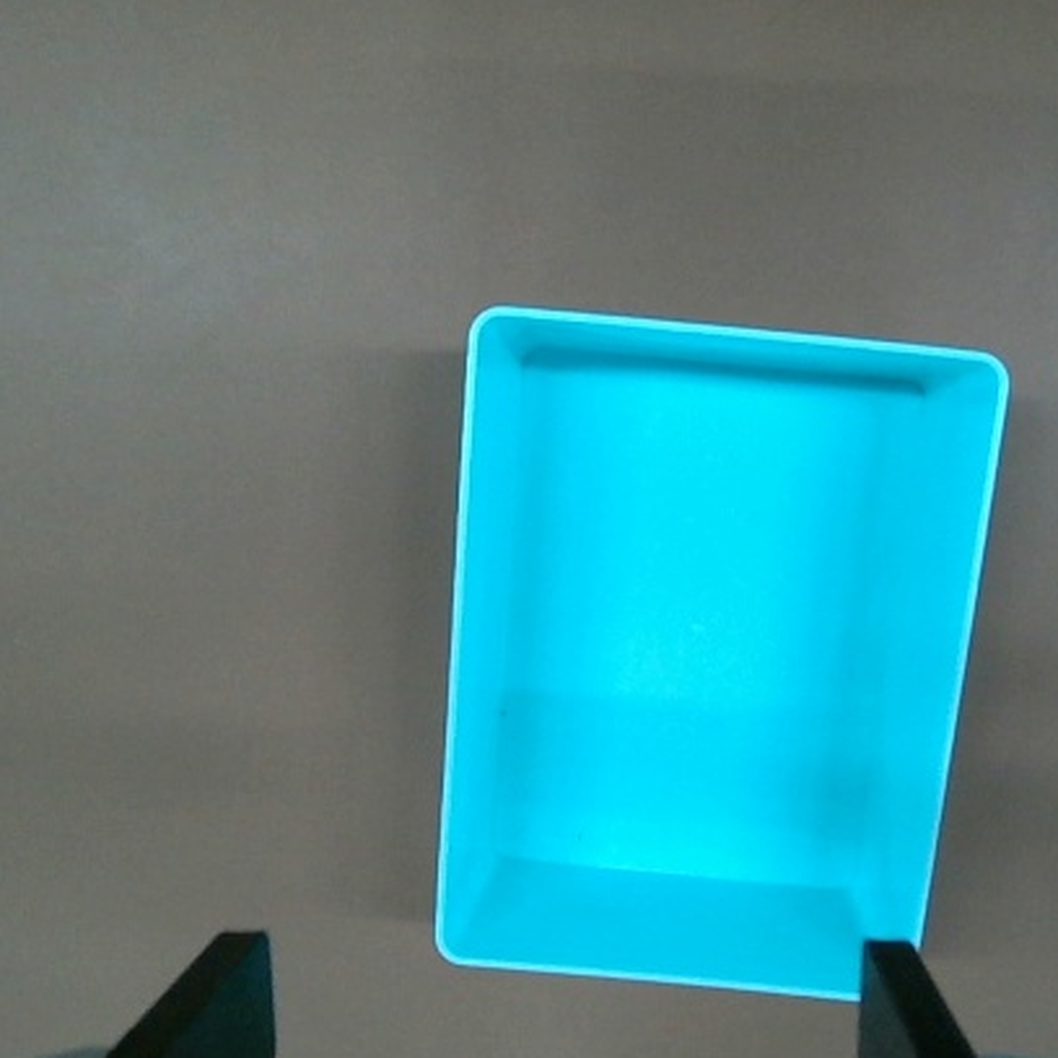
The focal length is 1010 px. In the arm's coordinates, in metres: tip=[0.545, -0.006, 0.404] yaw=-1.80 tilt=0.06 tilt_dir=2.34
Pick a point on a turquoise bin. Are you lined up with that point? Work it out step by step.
Turquoise bin: pixel (724, 525)
Where the gripper would land: (636, 585)
Gap right in the picture ≈ 0.049 m
Gap up in the picture ≈ 0.034 m
Picture right, in the arm's axes = (cos(yaw), sin(yaw)) = (cos(-1.80), sin(-1.80)) = (-0.227, -0.974)
Picture up, in the arm's axes = (-sin(yaw), cos(yaw)) = (0.974, -0.227)
Move = gap right · picture right + gap up · picture up = 0.049 · (-0.227, -0.974) + 0.034 · (0.974, -0.227) = (0.022, -0.055) m
Goal = tip + move = (0.545, -0.006) + (0.022, -0.055) = (0.567, -0.061) m
Length of the move = √(0.022² + (-0.055)²) = 0.059 m
Lined up (within 0.02 m)? 0.059 ≥ 0.02, so no
